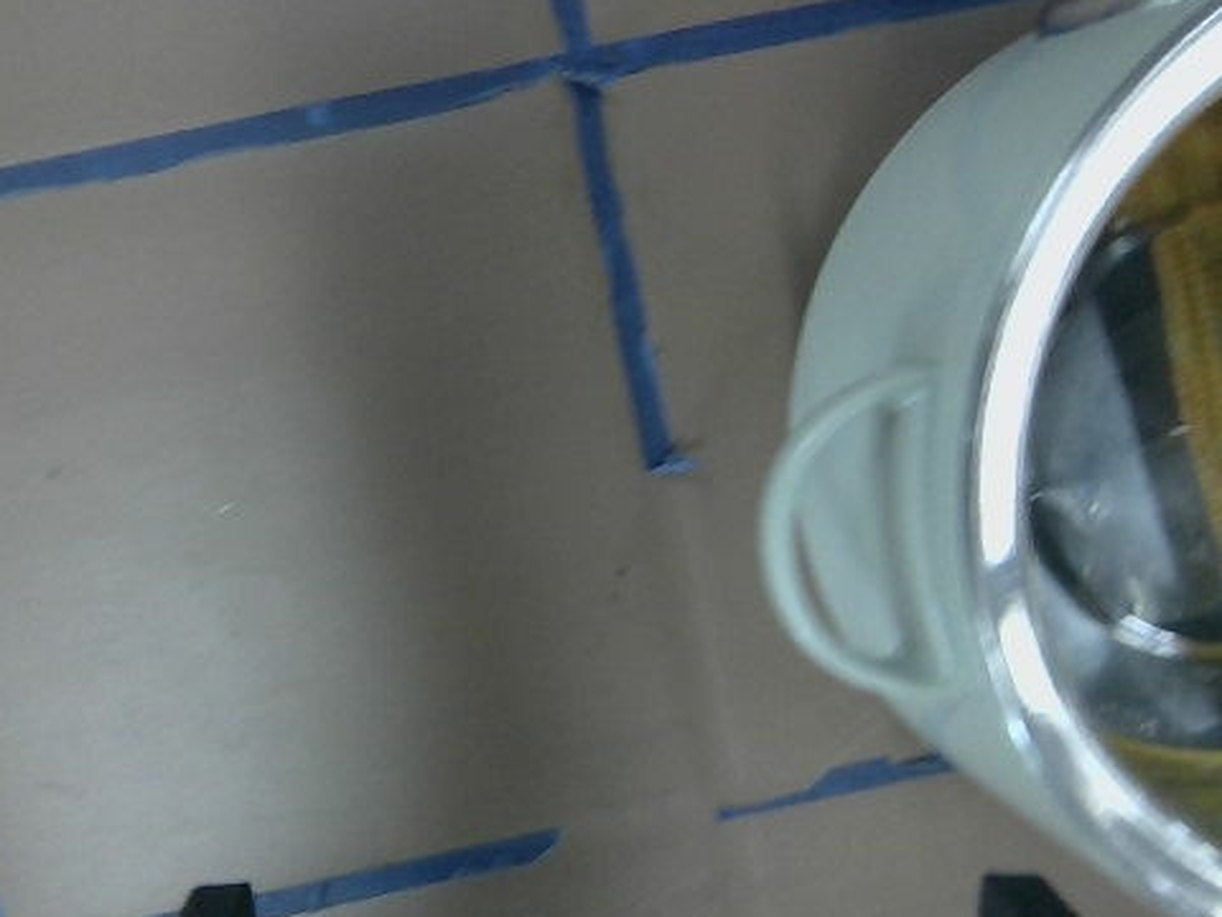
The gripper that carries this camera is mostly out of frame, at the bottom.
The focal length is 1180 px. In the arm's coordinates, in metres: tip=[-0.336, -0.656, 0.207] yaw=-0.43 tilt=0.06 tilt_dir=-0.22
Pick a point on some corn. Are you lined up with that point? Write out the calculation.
Corn: at (1207, 276)
Where the gripper would land: (522, 598)
Error right in the picture ≈ 0.192 m
Error up in the picture ≈ 0.094 m
Picture right, in the arm's axes = (cos(yaw), sin(yaw)) = (cos(-0.43), sin(-0.43)) = (0.909, -0.417)
Picture up, in the arm's axes = (-sin(yaw), cos(yaw)) = (0.417, 0.909)
Move = error right · picture right + error up · picture up = 0.192 · (0.909, -0.417) + 0.094 · (0.417, 0.909) = (0.214, 0.005) m
Goal = tip + move = (-0.336, -0.656) + (0.214, 0.005) = (-0.122, -0.651) m
Length of the move = √(0.214² + 0.005²) = 0.214 m
Lined up (within 0.02 m)? 0.214 ≥ 0.02, so no
